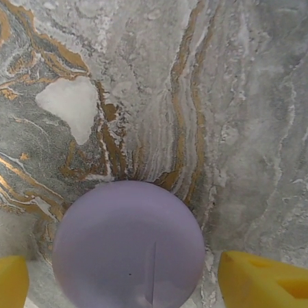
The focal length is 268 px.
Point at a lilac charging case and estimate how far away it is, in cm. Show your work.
Position in the image: (129, 252)
Endpoints: (63, 217), (194, 289)
Apparent size = sqrt((194 - 63)**2 + (289 - 217)**2) = 149 px
Real size ~ 4.9 cm
Distance = focal length * real size / apparent size = 268 * 4.9 / 149 = 8.8 cm
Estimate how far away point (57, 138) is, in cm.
8.9
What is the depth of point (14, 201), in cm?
9.4
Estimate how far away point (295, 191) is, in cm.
9.7
